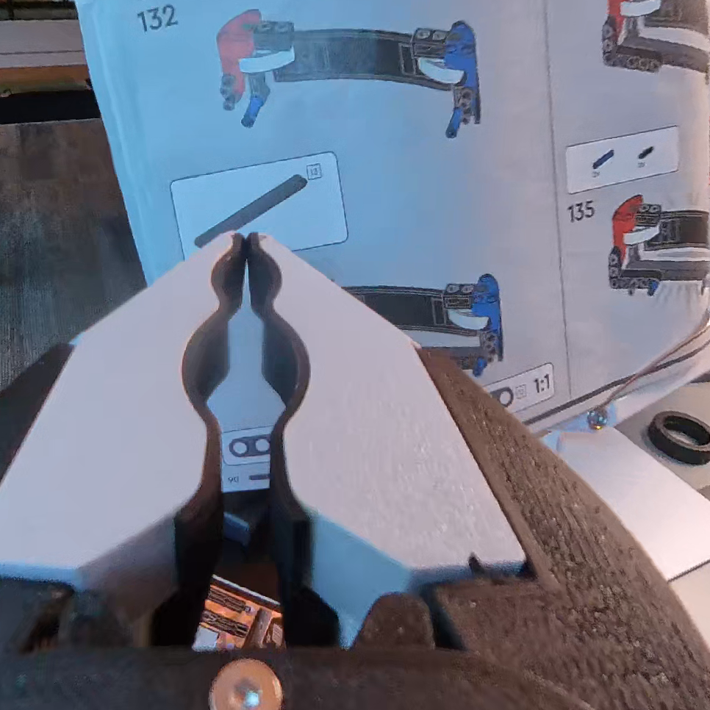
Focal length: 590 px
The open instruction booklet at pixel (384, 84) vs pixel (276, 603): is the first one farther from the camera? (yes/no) no
